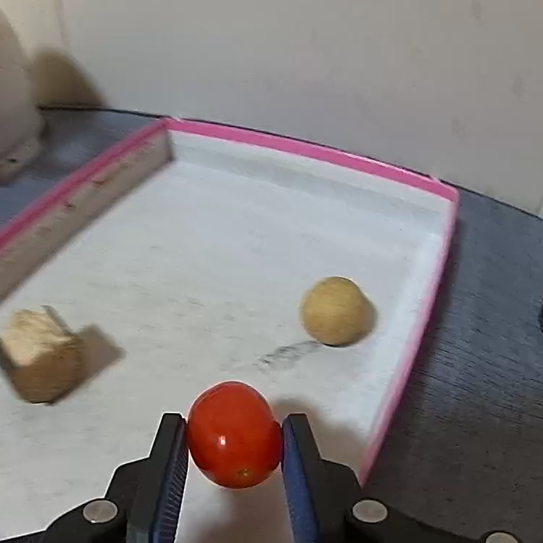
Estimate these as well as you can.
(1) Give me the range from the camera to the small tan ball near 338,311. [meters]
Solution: Its depth is about 0.163 meters.
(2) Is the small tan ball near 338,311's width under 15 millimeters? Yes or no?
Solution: No
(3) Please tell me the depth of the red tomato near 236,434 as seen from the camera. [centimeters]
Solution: Maybe 11.0 centimeters.
